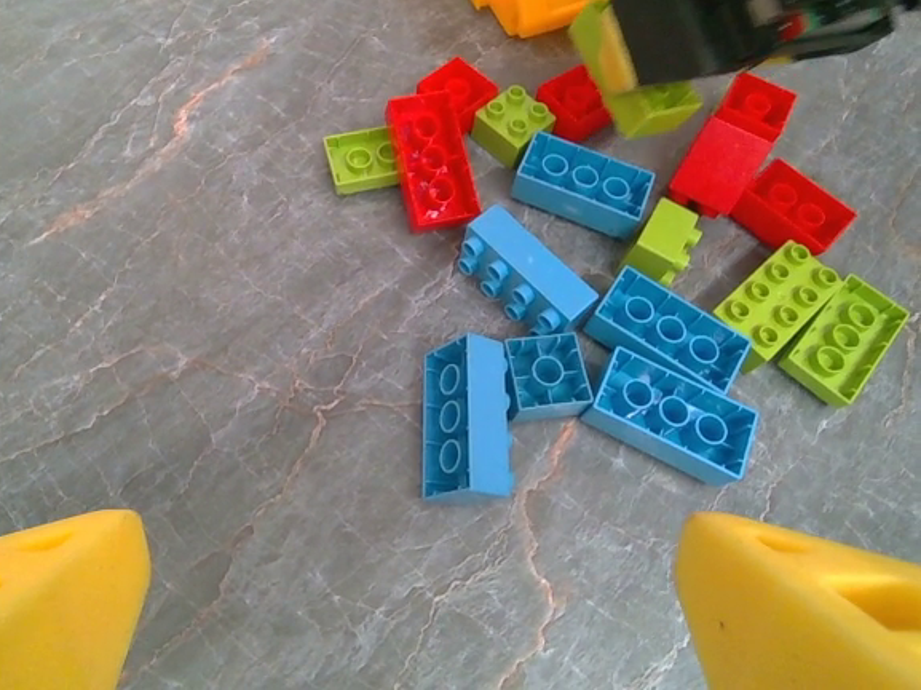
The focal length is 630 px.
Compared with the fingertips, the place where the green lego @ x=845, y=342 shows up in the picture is higher.
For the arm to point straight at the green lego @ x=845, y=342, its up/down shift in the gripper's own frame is 7 centimeters down.
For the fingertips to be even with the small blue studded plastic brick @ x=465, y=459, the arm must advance 12 centimeters.
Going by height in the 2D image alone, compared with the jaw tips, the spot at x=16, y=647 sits lower.
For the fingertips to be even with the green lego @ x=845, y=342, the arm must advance 19 centimeters.
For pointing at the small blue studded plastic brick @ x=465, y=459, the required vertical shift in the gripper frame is down.
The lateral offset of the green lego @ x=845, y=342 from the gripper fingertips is 21 centimeters to the right.
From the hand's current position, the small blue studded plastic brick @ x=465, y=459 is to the right.
